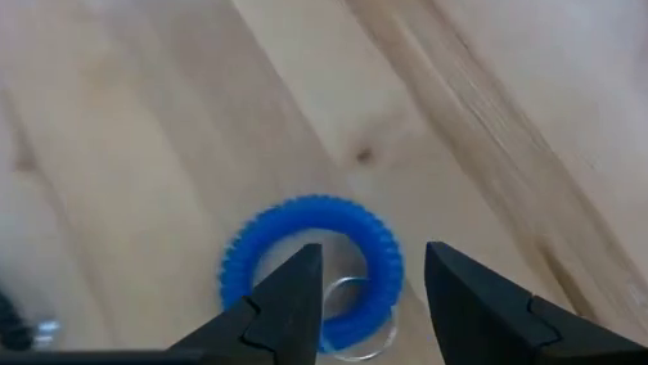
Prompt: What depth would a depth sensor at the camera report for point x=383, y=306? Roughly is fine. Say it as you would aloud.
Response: One hundred twenty-one millimetres

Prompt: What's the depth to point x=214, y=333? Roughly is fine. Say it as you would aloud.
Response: Sixty-two millimetres

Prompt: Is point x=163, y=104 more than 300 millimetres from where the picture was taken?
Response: No

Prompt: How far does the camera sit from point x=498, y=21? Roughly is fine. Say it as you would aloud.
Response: One hundred thirty-one millimetres

